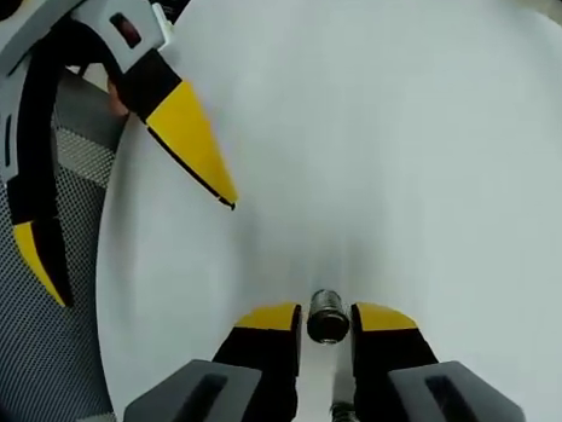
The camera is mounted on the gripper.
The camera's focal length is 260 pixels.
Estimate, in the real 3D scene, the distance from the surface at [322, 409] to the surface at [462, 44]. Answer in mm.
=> Looks like 320 millimeters.
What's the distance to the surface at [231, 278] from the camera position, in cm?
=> Somewhere near 14.8 centimeters.
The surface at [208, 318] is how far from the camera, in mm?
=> Depth: 145 millimeters.
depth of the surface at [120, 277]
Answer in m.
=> The depth is 0.161 meters.
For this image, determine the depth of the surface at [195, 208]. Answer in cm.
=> The depth is 16.1 centimeters.
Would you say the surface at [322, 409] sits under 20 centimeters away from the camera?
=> yep
